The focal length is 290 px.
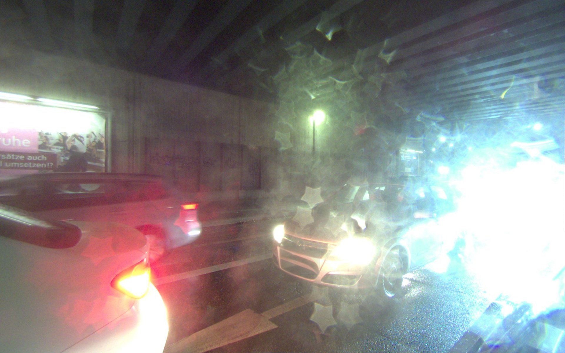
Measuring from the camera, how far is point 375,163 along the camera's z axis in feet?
69.6

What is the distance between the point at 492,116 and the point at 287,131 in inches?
577

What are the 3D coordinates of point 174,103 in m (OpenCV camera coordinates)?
(-3.99, -2.56, 11.22)

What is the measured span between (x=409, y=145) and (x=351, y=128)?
8628 millimetres

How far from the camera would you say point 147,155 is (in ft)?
34.8

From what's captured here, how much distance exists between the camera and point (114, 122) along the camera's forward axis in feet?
32.3

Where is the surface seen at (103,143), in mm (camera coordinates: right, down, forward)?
(-5746, -935, 9553)

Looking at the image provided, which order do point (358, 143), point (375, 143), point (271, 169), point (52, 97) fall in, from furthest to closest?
point (375, 143) > point (358, 143) > point (271, 169) > point (52, 97)

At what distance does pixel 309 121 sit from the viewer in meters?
16.3

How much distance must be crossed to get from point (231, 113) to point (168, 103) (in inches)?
110

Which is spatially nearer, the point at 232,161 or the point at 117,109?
the point at 117,109

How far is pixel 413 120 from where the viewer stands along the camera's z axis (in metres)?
21.3

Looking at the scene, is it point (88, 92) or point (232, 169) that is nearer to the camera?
point (88, 92)

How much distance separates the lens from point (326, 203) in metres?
4.97

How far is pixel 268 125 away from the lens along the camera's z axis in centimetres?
1440

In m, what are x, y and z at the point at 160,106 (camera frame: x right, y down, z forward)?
(-4.40, -2.41, 10.88)

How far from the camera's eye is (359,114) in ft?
64.7

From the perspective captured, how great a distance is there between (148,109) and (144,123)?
0.52 metres

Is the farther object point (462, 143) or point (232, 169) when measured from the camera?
point (462, 143)

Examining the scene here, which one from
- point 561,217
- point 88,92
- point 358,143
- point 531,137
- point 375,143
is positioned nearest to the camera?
point 88,92

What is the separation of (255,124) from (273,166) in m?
2.21

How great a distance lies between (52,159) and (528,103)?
21.6m

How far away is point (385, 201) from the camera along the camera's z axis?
17.3ft
